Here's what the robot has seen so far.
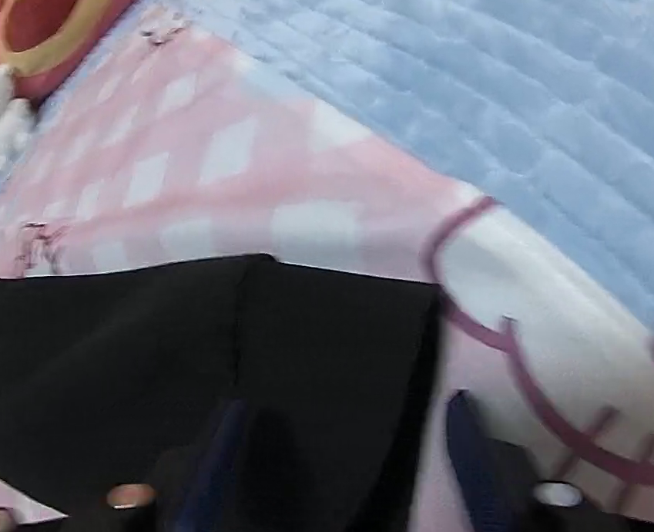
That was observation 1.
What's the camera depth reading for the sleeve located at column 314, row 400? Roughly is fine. 13 centimetres or so.
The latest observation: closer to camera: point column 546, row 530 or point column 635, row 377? Point column 546, row 530.
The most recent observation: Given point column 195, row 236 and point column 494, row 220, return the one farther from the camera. It's point column 195, row 236.
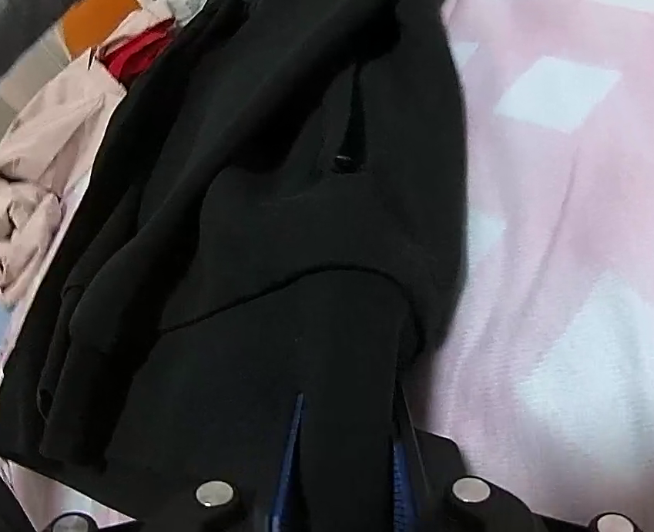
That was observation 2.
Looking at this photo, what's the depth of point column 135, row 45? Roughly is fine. 78 centimetres from the camera.
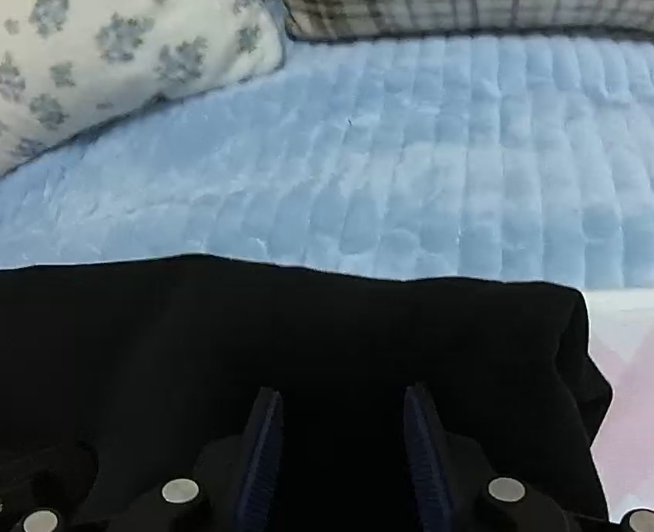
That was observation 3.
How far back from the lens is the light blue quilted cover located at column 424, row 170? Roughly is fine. It's about 24 centimetres away.
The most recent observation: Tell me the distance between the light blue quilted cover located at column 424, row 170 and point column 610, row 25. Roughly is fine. The distance is about 18 centimetres.
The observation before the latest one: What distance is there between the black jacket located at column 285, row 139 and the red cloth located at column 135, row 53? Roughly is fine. Looks like 75 centimetres.
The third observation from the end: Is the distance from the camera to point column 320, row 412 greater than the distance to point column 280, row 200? No
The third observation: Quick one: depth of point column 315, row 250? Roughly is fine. 23 centimetres, roughly.
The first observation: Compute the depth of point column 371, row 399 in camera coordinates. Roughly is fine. Roughly 12 centimetres from the viewpoint.
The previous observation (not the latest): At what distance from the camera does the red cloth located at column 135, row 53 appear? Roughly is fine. That's 77 centimetres.
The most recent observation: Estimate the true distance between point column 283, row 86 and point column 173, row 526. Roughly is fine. I'd say 31 centimetres.
